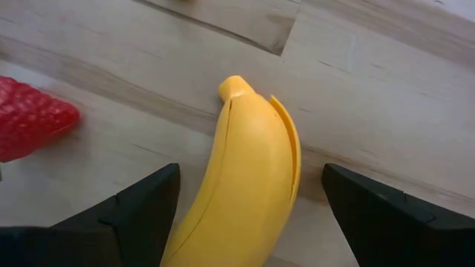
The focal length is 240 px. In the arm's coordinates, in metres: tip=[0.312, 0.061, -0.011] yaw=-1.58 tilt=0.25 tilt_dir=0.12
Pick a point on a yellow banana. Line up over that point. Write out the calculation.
Yellow banana: at (249, 188)
Spot straight below the gripper: (259, 173)
Error right in the picture ≈ -0.005 m
Error up in the picture ≈ 0.002 m
Picture right, in the arm's axes = (cos(yaw), sin(yaw)) = (cos(-1.58), sin(-1.58)) = (-0.009, -1.000)
Picture up, in the arm's axes = (-sin(yaw), cos(yaw)) = (1.000, -0.009)
Move = error right * picture right + error up * picture up = -0.005 * (-0.009, -1.000) + 0.002 * (1.000, -0.009) = (0.002, 0.005) m
Target = tip + move = (0.312, 0.061) + (0.002, 0.005) = (0.314, 0.066) m
Distance to move = sqrt(0.002^2 + 0.005^2) = 0.005 m
Lined up before the move (within 0.02 m)? 0.005 < 0.02, so yes
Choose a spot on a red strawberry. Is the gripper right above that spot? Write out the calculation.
Red strawberry: at (30, 118)
Spot straight below the gripper: (259, 173)
Error right in the picture ≈ -0.085 m
Error up in the picture ≈ 0.026 m
Picture right, in the arm's axes = (cos(yaw), sin(yaw)) = (cos(-1.58), sin(-1.58)) = (-0.009, -1.000)
Picture up, in the arm's axes = (-sin(yaw), cos(yaw)) = (1.000, -0.009)
Move = error right * picture right + error up * picture up = -0.085 * (-0.009, -1.000) + 0.026 * (1.000, -0.009) = (0.027, 0.085) m
Target = tip + move = (0.312, 0.061) + (0.027, 0.085) = (0.339, 0.146) m
Distance to move = sqrt(0.027^2 + 0.085^2) = 0.089 m
Lined up (within 0.02 m)? 0.089 >= 0.02, so no
